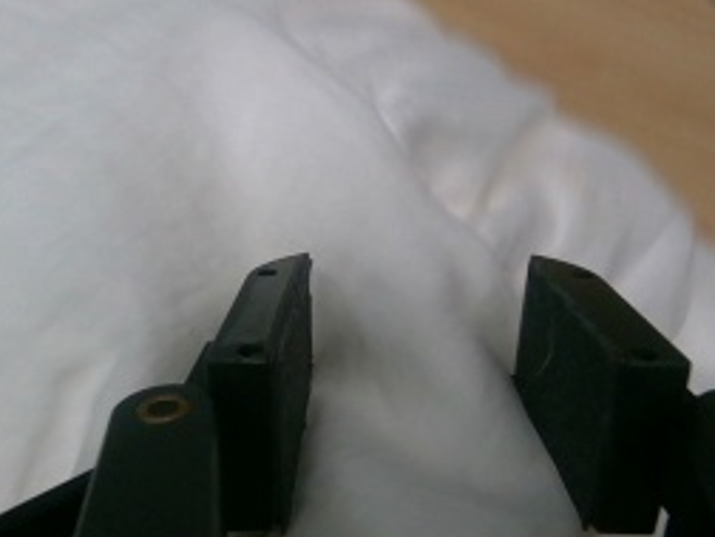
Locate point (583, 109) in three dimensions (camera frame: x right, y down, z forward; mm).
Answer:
(92, -64, 251)

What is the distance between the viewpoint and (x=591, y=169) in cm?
21.8

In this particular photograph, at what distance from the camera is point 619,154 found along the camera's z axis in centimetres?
22.5

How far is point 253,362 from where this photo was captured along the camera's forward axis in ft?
0.24

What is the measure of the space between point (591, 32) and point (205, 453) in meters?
0.28

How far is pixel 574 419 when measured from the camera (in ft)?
0.27

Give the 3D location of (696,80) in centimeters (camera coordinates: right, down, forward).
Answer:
(14.4, -7.9, 26.2)

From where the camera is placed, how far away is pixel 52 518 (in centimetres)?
6.1

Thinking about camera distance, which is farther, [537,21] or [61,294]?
[537,21]

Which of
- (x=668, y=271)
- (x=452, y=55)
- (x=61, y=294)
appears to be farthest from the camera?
(x=452, y=55)

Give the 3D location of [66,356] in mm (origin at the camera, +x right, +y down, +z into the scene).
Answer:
(-66, 20, 140)

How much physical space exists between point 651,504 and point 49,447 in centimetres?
10.8

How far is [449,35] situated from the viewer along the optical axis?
0.28m

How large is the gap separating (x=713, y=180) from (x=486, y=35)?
0.376ft

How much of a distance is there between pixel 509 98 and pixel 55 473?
0.652 ft

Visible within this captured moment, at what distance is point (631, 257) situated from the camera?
0.20 meters

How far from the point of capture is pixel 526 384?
108 mm

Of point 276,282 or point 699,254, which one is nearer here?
point 276,282

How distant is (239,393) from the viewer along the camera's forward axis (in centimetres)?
7.2

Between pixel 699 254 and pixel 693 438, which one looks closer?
pixel 693 438

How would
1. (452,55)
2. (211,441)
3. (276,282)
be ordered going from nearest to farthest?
(211,441) < (276,282) < (452,55)

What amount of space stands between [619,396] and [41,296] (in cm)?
13.8

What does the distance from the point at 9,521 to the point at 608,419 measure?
0.07m
